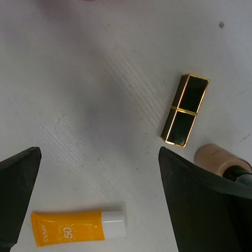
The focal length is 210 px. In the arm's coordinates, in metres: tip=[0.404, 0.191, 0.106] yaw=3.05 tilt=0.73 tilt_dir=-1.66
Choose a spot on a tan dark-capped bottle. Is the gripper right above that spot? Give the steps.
Tan dark-capped bottle: pixel (217, 159)
Spot straight below the gripper: (102, 131)
Offset right in the picture ≈ 0.114 m
Offset up in the picture ≈ -0.020 m
Picture right, in the arm's axes = (cos(yaw), sin(yaw)) = (cos(3.05), sin(3.05)) = (-0.996, 0.091)
Picture up, in the arm's axes = (-sin(yaw), cos(yaw)) = (-0.091, -0.996)
Move = offset right * picture right + offset up * picture up = 0.114 * (-0.996, 0.091) + (-0.020) * (-0.091, -0.996) = (-0.112, 0.030) m
Target = tip + move = (0.404, 0.191) + (-0.112, 0.030) = (0.292, 0.221) m
Distance to move = sqrt((-0.112)^2 + 0.030^2) = 0.116 m
Lined up (within 0.02 m)? 0.116 >= 0.02, so no
